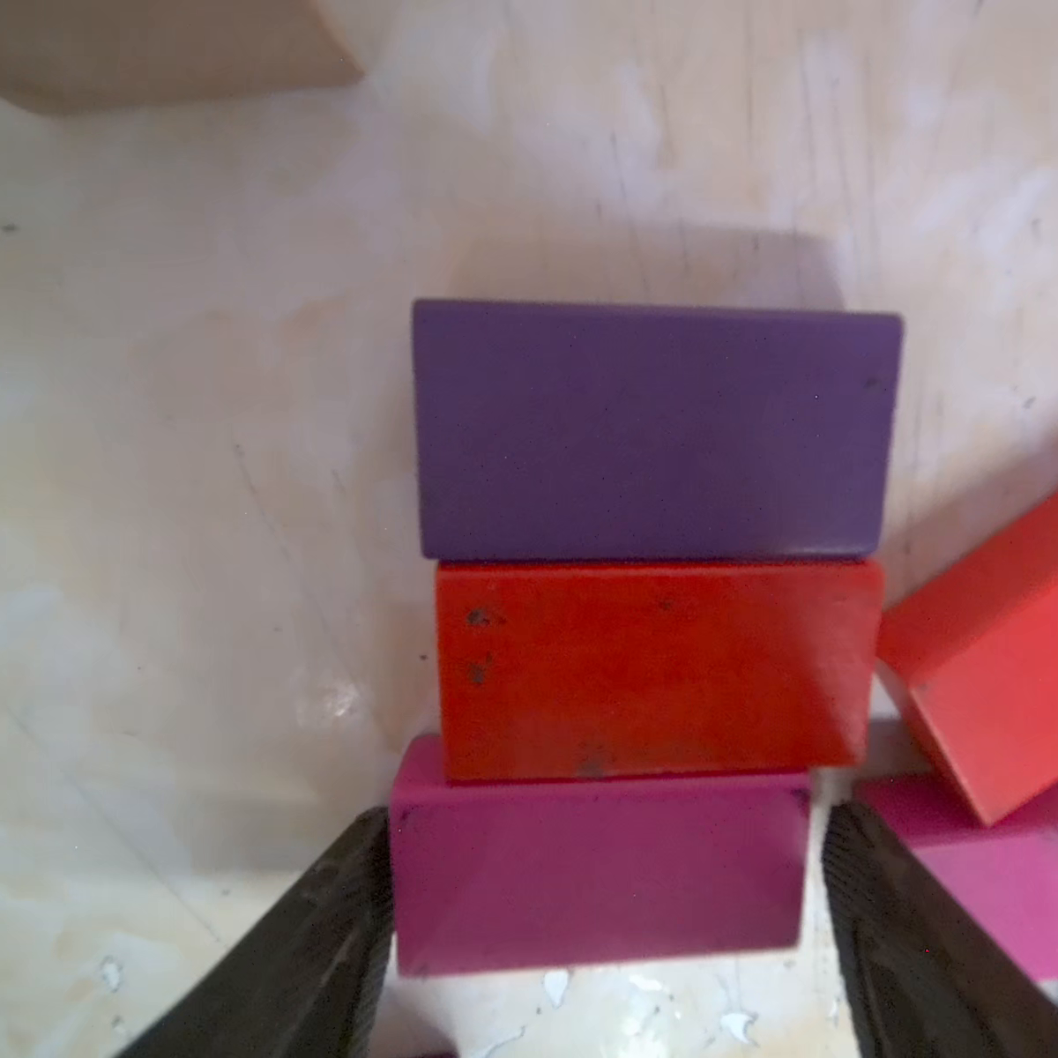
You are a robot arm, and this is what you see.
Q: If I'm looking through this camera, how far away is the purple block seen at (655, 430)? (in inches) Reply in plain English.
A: The purple block seen at (655, 430) lies at roughly 2.9 in from the camera.
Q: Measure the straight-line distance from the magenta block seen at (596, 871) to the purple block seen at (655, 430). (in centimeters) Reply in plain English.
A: From the magenta block seen at (596, 871) to the purple block seen at (655, 430) it is 6.0 cm.
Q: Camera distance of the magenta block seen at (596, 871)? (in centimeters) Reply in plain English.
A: Looking through the camera, the magenta block seen at (596, 871) is about 8.5 cm away.
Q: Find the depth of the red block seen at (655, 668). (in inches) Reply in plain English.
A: The red block seen at (655, 668) sits 3.1 in from the camera.
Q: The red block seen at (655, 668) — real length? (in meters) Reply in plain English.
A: In real life, the red block seen at (655, 668) is about 0.059 m long.
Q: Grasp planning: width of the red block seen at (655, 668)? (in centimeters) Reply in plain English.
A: Edge to edge, the red block seen at (655, 668) spans 2.9 cm.
